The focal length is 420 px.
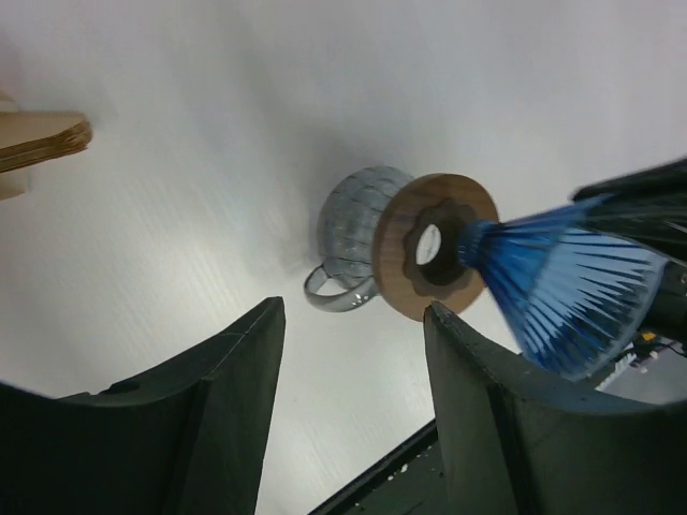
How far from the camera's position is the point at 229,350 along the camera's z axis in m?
0.10

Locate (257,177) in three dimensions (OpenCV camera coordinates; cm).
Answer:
(-6.9, -6.0, 31.3)

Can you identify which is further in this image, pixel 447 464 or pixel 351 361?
pixel 351 361

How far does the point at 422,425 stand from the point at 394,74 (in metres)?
0.35

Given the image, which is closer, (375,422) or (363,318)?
(363,318)

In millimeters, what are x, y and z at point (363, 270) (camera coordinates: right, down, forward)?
(10, 9, 304)

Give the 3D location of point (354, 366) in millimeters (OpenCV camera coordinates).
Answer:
(5, 102, 395)

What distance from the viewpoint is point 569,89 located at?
1.410 feet

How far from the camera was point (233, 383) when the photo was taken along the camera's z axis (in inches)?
3.58

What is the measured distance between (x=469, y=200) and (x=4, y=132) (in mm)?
259

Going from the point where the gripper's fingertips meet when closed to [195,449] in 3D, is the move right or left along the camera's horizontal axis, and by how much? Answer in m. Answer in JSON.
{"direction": "left", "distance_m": 0.027}

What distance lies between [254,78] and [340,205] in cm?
10.9

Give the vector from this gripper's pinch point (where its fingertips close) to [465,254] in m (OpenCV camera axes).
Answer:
(0.066, -0.021, 0.091)

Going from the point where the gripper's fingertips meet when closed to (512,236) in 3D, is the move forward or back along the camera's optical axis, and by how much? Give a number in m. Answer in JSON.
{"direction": "forward", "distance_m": 0.053}

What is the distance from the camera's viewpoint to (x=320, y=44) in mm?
309

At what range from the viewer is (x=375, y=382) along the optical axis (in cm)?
41.1

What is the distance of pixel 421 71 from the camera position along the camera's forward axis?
1.149 ft

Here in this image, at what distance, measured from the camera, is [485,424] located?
0.08 meters

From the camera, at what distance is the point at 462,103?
1.235 ft

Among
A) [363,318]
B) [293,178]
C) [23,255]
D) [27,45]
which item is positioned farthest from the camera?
[363,318]

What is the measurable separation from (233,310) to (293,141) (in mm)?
139

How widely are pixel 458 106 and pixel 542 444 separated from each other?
14.42 inches

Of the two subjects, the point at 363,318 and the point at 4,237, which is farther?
the point at 363,318

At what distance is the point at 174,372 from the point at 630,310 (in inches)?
7.52

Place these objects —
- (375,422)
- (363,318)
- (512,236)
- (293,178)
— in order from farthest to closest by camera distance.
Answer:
(375,422), (363,318), (293,178), (512,236)

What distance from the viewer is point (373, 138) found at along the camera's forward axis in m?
0.35

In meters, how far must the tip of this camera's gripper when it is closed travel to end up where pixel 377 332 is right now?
0.25
